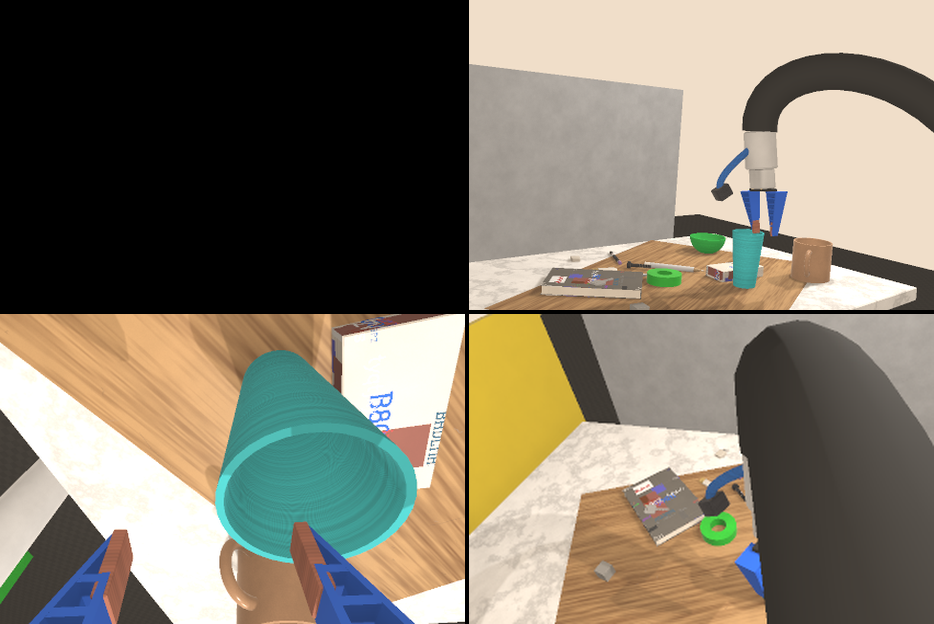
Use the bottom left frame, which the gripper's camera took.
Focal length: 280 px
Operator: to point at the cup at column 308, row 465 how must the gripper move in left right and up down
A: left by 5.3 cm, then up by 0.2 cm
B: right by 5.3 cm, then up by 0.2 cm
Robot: B
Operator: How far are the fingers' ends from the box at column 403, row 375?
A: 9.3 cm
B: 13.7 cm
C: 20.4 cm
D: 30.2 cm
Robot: B
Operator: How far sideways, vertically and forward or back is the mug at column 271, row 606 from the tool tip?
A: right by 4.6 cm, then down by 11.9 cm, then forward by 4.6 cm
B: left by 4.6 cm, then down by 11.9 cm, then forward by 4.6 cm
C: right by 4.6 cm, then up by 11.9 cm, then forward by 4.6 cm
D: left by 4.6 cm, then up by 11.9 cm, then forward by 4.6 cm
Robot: A
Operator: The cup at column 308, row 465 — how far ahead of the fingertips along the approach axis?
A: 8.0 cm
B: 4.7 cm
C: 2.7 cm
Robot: B
